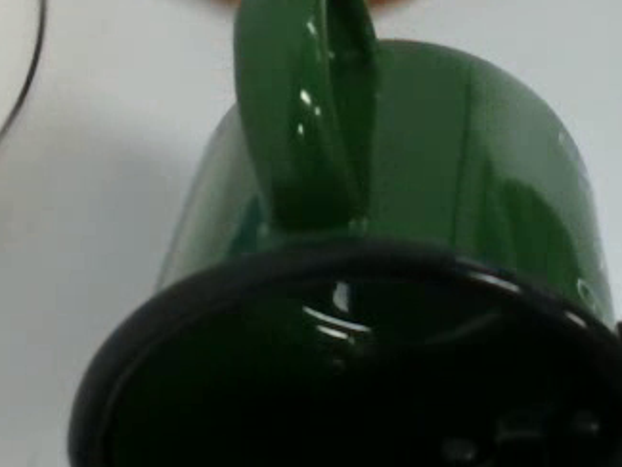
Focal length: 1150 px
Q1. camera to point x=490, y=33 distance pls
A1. From the lens, point x=490, y=33 is about 17.4 inches away.

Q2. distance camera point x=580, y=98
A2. Measured from the camera, point x=580, y=98 is 17.2 inches away.

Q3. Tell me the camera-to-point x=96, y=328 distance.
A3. Point x=96, y=328 lies at roughly 16.9 inches from the camera.

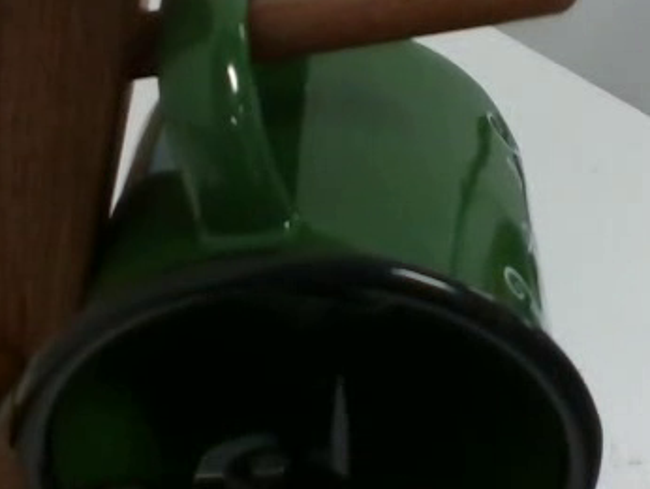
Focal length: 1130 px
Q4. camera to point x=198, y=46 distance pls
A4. From the lens, point x=198, y=46 is about 6.0 inches away.

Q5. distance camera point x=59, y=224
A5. Measured from the camera, point x=59, y=224 is 6.9 inches away.

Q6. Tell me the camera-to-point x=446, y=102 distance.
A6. Point x=446, y=102 lies at roughly 7.7 inches from the camera.

